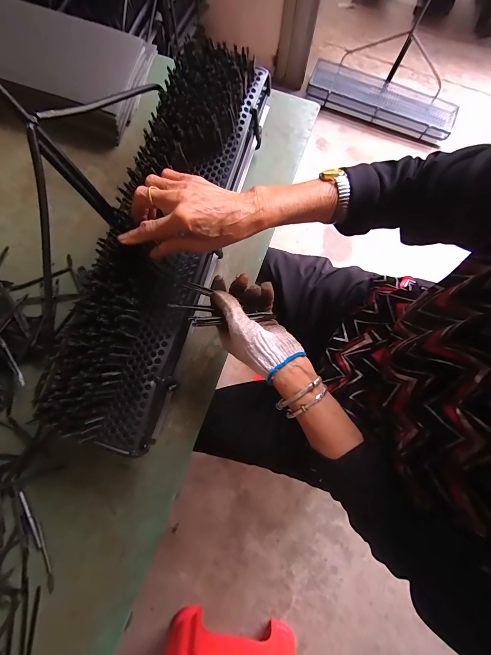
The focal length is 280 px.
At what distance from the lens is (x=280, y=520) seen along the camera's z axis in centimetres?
100.5

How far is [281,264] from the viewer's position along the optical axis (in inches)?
22.17

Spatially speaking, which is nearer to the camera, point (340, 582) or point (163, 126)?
point (163, 126)

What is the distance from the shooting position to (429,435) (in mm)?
257

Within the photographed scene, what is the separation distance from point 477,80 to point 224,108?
60.43 inches

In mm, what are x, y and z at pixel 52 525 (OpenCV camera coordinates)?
(-289, 297, 427)

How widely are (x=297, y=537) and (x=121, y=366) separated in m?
0.99

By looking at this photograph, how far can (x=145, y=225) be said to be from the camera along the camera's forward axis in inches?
12.37

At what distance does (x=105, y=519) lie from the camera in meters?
0.43

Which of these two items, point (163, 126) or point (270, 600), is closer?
point (163, 126)

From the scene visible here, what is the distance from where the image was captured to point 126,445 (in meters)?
0.37

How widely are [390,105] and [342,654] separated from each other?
2.06 metres

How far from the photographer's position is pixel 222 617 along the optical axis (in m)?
0.95

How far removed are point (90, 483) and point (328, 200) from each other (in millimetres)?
520

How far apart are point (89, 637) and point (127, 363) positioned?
41.0 centimetres

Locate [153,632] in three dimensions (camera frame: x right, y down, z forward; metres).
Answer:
(-0.301, 0.995, 0.937)

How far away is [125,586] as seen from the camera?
1.421ft

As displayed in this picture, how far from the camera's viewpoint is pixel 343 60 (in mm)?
1213

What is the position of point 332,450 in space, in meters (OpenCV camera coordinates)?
(0.096, 0.136, 0.317)

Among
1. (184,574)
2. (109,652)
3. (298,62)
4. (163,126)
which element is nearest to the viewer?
(163,126)

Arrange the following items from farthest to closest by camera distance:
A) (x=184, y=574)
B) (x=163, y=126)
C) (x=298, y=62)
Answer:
1. (x=298, y=62)
2. (x=184, y=574)
3. (x=163, y=126)

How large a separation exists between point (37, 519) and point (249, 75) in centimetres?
74.6
